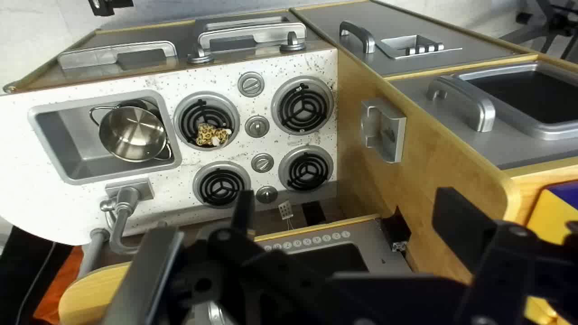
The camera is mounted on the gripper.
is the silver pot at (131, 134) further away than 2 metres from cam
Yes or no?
no
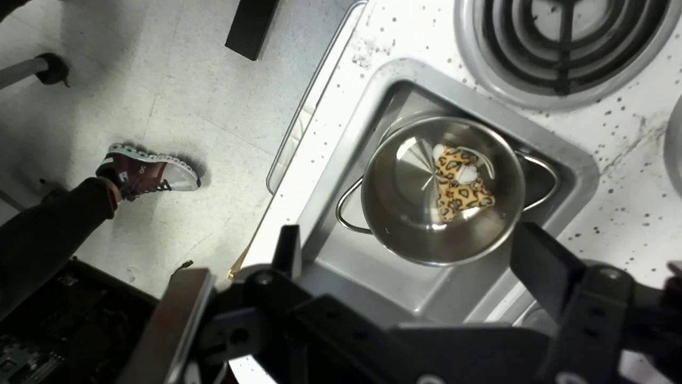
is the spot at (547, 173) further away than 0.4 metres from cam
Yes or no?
no
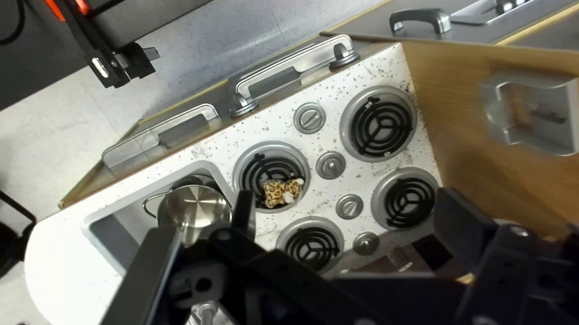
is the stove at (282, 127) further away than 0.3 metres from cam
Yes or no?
yes
